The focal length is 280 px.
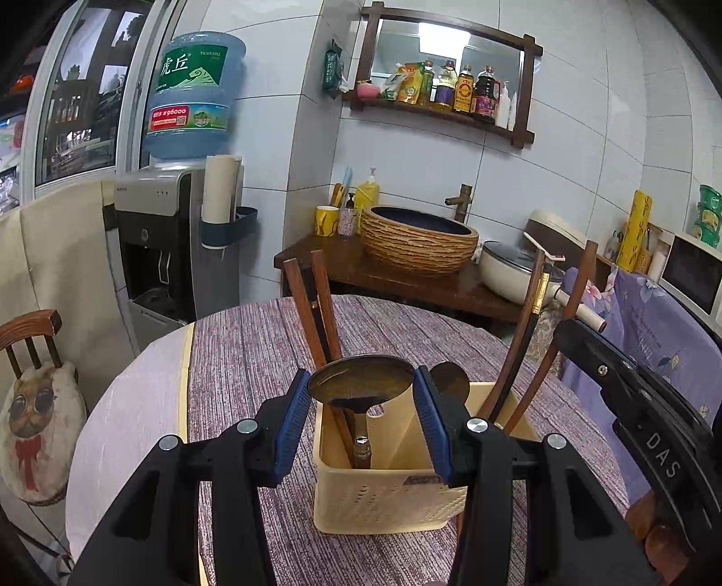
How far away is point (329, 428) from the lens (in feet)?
0.53

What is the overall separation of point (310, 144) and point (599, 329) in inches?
39.26

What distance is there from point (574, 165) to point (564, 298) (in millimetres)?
715

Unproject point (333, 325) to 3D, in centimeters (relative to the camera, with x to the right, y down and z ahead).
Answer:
(-1.6, 1.3, 15.6)

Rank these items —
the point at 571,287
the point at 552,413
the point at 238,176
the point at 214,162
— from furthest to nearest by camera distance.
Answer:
the point at 571,287 → the point at 238,176 → the point at 214,162 → the point at 552,413

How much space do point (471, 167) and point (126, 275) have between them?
1299 mm

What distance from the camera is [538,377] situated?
135 millimetres

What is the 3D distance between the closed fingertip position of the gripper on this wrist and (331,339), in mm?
35

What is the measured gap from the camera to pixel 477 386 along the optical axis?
184 millimetres

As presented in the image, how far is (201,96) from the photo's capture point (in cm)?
45.7

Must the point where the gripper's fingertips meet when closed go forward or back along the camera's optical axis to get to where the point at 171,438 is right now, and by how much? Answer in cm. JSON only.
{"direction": "back", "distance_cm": 6.6}

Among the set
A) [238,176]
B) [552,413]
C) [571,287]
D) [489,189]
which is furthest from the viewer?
[489,189]

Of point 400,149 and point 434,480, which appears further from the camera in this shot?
point 400,149

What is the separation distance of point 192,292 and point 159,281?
0.14m

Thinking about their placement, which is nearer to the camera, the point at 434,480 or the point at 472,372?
the point at 434,480

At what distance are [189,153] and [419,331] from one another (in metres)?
0.73

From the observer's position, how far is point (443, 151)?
939 mm

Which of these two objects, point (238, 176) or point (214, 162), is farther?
point (238, 176)

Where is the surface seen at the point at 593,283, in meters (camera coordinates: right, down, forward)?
(1.089, -0.090, 0.963)

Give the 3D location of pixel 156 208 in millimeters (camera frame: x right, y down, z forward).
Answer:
(-501, -231, 508)

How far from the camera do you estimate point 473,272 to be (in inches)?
35.44

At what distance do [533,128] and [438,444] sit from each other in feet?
4.09

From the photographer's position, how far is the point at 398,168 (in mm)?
1003

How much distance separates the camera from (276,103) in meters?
0.61

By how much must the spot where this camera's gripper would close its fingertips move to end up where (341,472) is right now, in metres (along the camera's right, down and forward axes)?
(-0.009, 0.045, -0.017)

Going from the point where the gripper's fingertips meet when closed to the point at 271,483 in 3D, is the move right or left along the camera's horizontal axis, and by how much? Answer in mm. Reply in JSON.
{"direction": "left", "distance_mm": 26}

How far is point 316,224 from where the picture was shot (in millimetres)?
996
